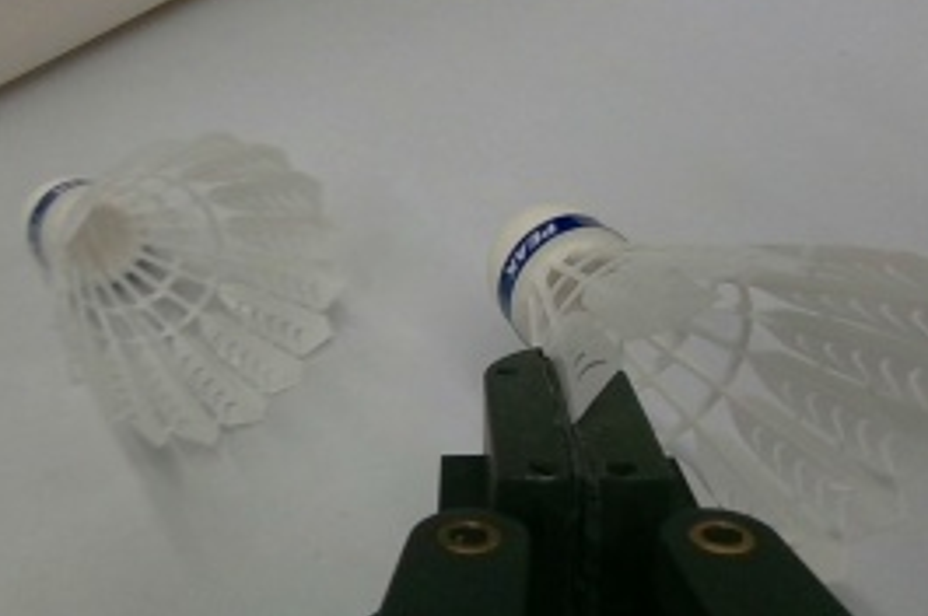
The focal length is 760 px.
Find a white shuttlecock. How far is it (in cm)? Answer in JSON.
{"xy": [180, 246], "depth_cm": 19.8}
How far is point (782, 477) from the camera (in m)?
0.128
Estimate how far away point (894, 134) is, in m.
0.201
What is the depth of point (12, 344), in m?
0.191
